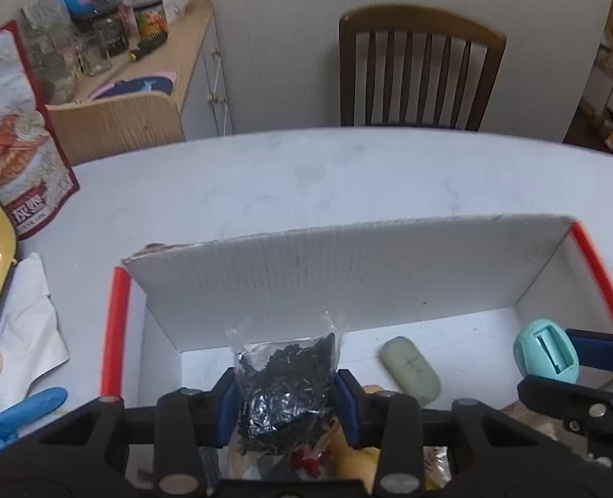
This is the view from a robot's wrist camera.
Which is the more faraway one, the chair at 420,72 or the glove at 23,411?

My answer is the chair.

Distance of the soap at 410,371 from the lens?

About 23.1 centimetres from the camera.

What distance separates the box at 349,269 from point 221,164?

Close to 23.9 centimetres.

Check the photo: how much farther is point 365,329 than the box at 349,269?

Close to 5.5 centimetres.

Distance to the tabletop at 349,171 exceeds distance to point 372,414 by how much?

The tabletop at 349,171 is farther by 28.2 centimetres.

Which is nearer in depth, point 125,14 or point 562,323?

The nearer one is point 562,323.

